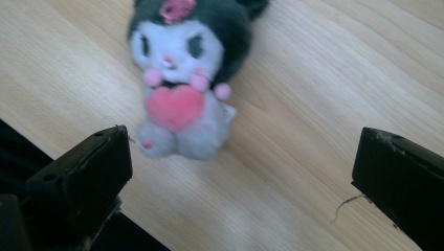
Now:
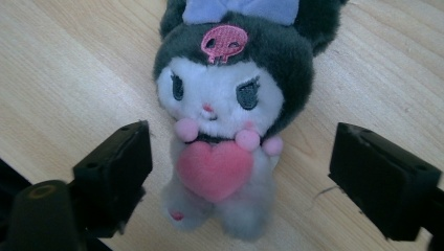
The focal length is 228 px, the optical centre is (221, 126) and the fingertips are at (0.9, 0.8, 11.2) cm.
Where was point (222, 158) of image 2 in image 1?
[179, 96]
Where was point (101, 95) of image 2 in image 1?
[89, 65]
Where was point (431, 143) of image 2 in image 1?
[360, 96]
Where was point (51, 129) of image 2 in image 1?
[47, 94]
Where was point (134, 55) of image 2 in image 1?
[115, 30]
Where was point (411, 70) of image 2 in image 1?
[340, 36]
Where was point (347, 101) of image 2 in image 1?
[291, 63]
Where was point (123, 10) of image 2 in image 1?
out of view
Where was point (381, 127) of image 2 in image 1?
[320, 83]
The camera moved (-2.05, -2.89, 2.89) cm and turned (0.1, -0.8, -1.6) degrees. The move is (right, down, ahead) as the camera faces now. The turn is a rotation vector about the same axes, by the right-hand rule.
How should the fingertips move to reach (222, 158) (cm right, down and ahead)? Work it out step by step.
Same point in image 1: (179, 96)
Lens distortion: small
Without the rotation = (179, 96) rotated by (-0.1, 0.8, 1.6) degrees = (183, 95)
Shift in y = 95 − 158 = -63 px
Pixels from centre = 95 − 126 = -31 px
Depth = (focal length × move down − pixels from centre × move ahead) ÷ shift = (228 × (-2.89) − (-31) × 2.89) ÷ (-63) = (-658.92 − (-89.59)) ÷ (-63) = -569.33 ÷ (-63) = 9.0 cm
Right of the camera = (x − centre x) × depth ÷ focal length = (222 − 221) × 9.0 ÷ 228 = 0.0 cm
Down from the camera = (y − centre y) × depth ÷ focal length = (158 − 126) × 9.0 ÷ 228 = 1.3 cm
From the fingertips = (right, down, depth) − fingertips = (0.0, 1.3, 9.0) − (0.9, 0.8, 11.2) = (-0.9, 0.5, -2.2) cm
Is that point where the fingertips would close? yes
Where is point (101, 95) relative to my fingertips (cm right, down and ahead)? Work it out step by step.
Same point in image 1: (89, 65)
Lens distortion: small
Without the rotation = (89, 65) rotated by (-0.1, 0.8, 1.6) degrees = (95, 62)
Shift in y = 62 − 95 = -33 px
Pixels from centre = 62 − 126 = -64 px
Depth = (focal length × move down − pixels from centre × move ahead) ÷ shift = (228 × (-2.89) − (-64) × 2.89) ÷ (-33) = (-658.92 − (-184.96)) ÷ (-33) = -473.96 ÷ (-33) = 14.4 cm
Right of the camera = (x − centre x) × depth ÷ focal length = (101 − 221) × 14.4 ÷ 228 = -7.6 cm
Down from the camera = (y − centre y) × depth ÷ focal length = (95 − 126) × 14.4 ÷ 228 = -2.0 cm
From the fingertips = (right, down, depth) − fingertips = (-7.6, -2.0, 14.4) − (0.9, 0.8, 11.2) = (-8.5, -2.8, 3.2) cm
Is that point where the fingertips would close? no
